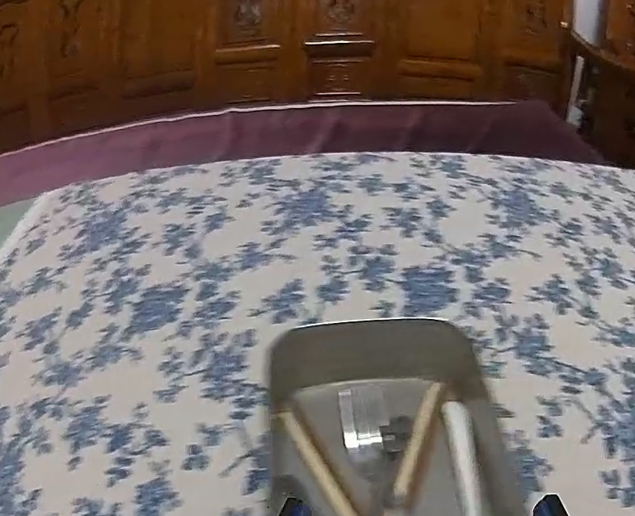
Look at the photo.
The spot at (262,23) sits 45.3 inches from the camera.
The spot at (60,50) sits 45.5 inches from the camera.
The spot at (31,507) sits 10.3 inches from the camera.
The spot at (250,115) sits 44.2 inches from the camera.
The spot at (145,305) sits 16.3 inches from the camera.
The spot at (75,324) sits 15.9 inches from the camera.
